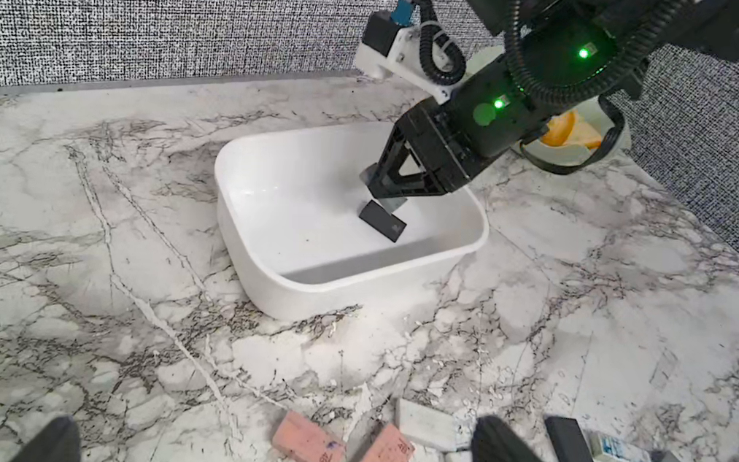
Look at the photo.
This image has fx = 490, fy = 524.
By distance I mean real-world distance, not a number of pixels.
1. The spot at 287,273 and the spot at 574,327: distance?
11.2 inches
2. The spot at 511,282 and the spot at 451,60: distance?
9.9 inches
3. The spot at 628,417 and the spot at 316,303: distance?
11.3 inches
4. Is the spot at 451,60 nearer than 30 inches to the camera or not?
yes
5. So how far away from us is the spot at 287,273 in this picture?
17.0 inches
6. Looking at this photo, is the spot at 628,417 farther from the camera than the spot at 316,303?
yes
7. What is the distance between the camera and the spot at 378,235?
19.8 inches
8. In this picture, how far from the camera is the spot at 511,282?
21.2 inches
